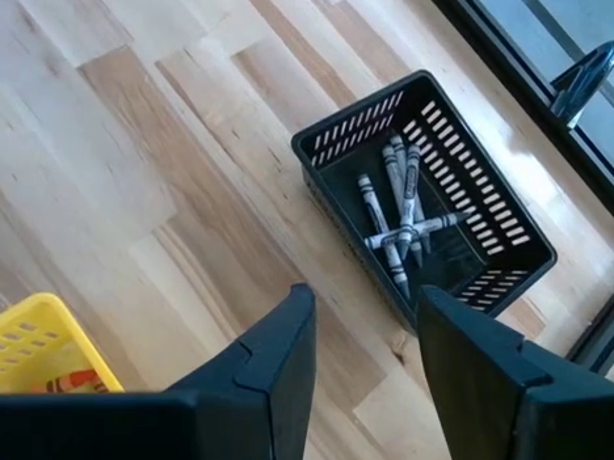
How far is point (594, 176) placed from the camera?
1.130 feet

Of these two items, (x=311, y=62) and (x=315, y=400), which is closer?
(x=315, y=400)

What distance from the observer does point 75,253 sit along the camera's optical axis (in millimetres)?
261

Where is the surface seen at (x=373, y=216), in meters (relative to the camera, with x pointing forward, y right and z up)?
(0.294, 0.046, 0.009)

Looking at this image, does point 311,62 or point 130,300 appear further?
point 311,62

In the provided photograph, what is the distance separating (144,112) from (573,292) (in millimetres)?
347

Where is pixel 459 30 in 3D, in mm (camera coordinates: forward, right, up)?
(361, 133, 173)

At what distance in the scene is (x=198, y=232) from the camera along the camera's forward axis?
0.913 ft

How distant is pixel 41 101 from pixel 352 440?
11.47 inches

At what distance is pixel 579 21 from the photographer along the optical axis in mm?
1667

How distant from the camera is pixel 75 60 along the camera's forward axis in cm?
28.8

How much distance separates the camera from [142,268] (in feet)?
0.874

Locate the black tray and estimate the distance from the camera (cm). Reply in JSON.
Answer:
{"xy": [430, 190], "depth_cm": 31.5}

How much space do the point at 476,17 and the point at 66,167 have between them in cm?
33.4

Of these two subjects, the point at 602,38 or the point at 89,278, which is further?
the point at 602,38

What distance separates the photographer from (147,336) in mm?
258

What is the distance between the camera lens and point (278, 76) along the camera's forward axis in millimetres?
316

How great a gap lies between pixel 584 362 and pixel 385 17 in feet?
1.016
